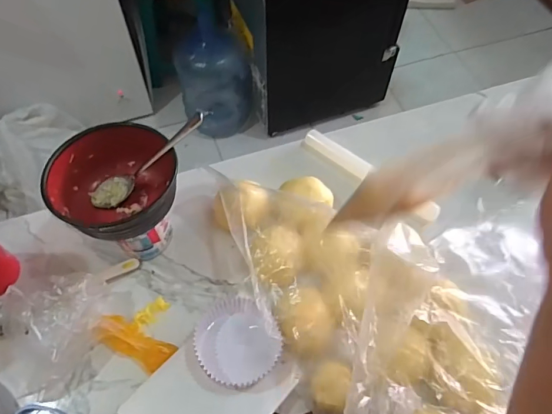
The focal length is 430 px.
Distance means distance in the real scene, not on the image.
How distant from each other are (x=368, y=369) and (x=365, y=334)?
0.028 metres

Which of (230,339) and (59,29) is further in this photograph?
(59,29)

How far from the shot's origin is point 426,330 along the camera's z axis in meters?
0.467

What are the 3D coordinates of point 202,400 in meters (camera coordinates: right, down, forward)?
(-0.081, 0.214, 0.472)

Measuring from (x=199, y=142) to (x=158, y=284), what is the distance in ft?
4.360

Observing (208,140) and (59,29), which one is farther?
(208,140)

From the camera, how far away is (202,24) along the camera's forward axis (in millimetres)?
1469

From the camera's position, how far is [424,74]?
2087 mm

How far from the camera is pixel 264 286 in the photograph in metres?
0.505

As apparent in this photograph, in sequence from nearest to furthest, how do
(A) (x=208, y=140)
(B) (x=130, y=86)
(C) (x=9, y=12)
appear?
(C) (x=9, y=12)
(B) (x=130, y=86)
(A) (x=208, y=140)

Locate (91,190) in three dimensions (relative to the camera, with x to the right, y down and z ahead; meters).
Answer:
(-0.225, -0.020, 0.520)

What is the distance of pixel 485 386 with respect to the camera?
449 mm

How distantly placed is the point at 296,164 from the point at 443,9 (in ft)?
6.354

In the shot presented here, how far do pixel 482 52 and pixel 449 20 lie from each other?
24.6cm

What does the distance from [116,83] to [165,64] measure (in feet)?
1.003

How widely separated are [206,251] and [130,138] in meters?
0.180

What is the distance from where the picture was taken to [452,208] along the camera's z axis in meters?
0.622

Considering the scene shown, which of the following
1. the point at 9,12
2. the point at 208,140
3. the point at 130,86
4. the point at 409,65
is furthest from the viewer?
the point at 409,65

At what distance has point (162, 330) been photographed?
0.526 meters

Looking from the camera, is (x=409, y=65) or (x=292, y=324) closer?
(x=292, y=324)

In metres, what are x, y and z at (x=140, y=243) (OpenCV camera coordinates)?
(-0.171, 0.046, 0.537)

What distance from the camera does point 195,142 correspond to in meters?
1.810

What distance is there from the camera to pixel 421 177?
300 millimetres
